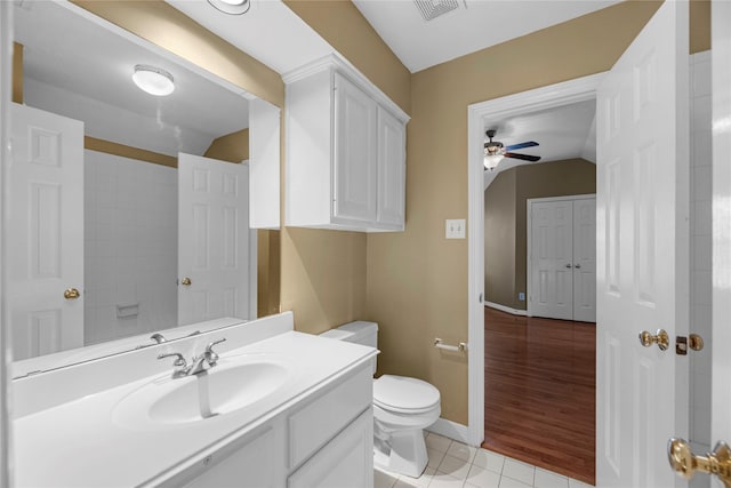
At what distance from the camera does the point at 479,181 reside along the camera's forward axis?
194 centimetres

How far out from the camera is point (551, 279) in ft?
16.8

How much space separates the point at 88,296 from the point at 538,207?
5.77 metres

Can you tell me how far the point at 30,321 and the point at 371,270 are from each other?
5.82ft

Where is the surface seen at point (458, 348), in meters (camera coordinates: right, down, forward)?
(0.59, 0.66, 1.97)

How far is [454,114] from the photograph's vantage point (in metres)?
2.02

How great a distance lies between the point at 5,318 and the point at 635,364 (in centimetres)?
168

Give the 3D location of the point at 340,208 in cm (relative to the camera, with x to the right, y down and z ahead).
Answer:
(-12, -17, 152)

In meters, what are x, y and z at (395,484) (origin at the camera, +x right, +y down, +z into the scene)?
(0.16, 1.24, 1.61)

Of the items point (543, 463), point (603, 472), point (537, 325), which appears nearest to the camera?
point (603, 472)

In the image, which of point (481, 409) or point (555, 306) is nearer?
point (481, 409)

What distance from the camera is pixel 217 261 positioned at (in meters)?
1.32

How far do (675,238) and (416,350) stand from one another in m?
1.54

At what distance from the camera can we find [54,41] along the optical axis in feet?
2.91

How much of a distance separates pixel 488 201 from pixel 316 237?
199 inches

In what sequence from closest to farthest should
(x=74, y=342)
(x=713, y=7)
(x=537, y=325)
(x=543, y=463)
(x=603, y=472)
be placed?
(x=713, y=7), (x=74, y=342), (x=603, y=472), (x=543, y=463), (x=537, y=325)

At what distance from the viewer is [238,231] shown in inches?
55.3

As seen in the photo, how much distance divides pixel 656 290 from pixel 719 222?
705mm

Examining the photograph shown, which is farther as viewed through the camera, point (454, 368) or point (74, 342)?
point (454, 368)

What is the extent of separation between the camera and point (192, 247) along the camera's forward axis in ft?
4.01

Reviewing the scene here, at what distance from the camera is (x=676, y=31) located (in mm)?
947

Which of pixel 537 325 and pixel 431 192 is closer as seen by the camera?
pixel 431 192

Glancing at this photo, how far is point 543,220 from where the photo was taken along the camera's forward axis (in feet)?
17.1
